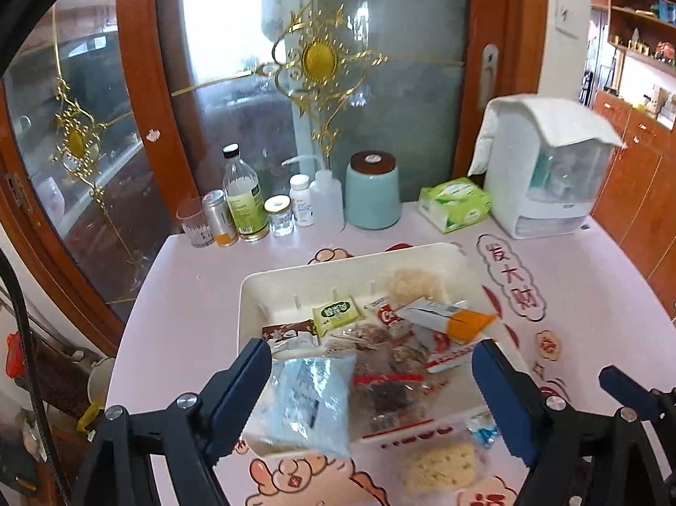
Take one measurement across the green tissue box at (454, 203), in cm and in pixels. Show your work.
True size ~ 10.1 cm
Endpoints: (448, 181), (461, 228)
Size in pixels = sqrt((461 - 448)**2 + (228 - 181)**2) = 49 px
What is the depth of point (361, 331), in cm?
39.3
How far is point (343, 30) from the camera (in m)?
0.391
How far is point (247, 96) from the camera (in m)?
0.446
